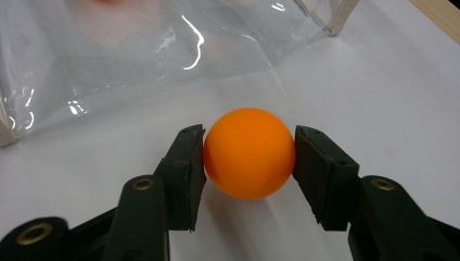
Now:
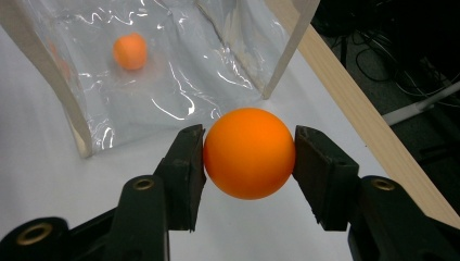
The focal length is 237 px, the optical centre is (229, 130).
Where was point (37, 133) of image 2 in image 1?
out of view
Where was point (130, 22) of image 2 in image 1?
out of view
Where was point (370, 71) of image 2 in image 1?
hidden
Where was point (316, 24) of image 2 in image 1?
out of view
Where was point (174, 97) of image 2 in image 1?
[176, 36]
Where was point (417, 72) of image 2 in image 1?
out of view
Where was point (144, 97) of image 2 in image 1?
[124, 38]
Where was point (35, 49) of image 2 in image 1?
out of view
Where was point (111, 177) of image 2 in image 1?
[51, 184]
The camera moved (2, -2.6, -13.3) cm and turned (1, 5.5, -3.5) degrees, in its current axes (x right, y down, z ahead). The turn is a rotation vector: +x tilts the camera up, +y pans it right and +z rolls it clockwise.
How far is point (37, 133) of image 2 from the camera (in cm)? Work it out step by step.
In image 1: out of view, so can't triangulate
Estimated depth: about 24.1 cm
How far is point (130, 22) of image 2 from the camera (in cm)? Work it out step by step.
In image 1: out of view, so can't triangulate
Estimated depth: about 32.5 cm
